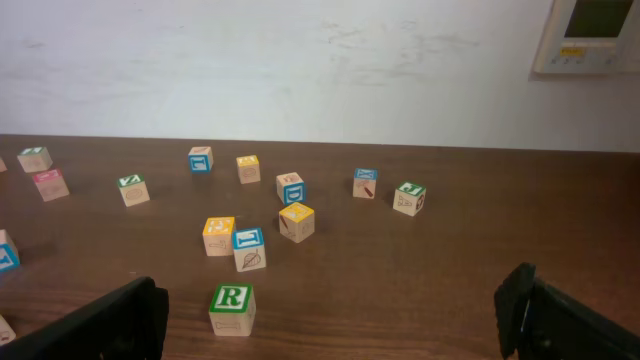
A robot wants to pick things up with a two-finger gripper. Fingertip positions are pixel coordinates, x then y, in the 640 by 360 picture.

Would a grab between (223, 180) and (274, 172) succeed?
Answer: Yes

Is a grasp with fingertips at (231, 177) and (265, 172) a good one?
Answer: Yes

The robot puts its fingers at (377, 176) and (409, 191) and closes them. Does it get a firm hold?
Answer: No

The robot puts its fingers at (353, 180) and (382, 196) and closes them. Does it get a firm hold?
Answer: Yes

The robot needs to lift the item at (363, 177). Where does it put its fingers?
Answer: [[339, 188], [388, 193]]

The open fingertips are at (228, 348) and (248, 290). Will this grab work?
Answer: Yes

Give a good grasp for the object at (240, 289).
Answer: [[206, 315], [266, 317]]

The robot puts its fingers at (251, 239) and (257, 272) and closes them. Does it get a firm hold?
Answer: Yes

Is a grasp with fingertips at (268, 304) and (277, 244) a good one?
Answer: No

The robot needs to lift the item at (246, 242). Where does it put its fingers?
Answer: [[227, 283], [276, 237]]

